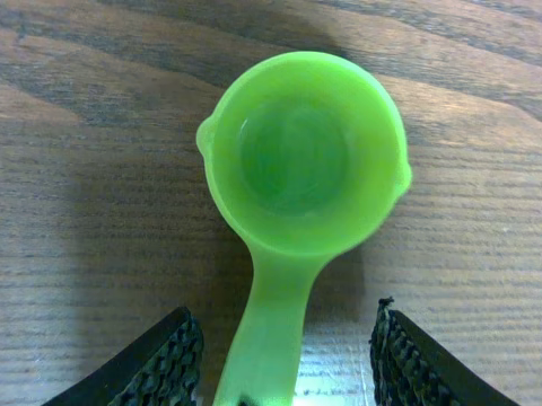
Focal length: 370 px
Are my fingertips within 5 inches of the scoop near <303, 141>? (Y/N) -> Y
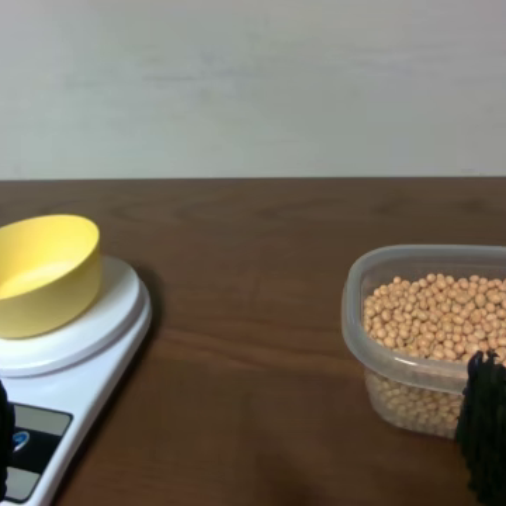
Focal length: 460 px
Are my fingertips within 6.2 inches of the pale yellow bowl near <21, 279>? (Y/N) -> N
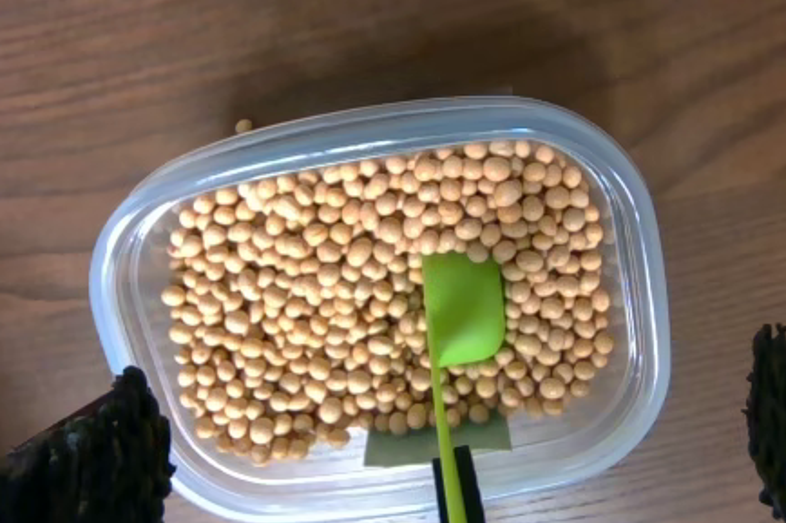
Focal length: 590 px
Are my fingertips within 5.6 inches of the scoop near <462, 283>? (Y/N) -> Y
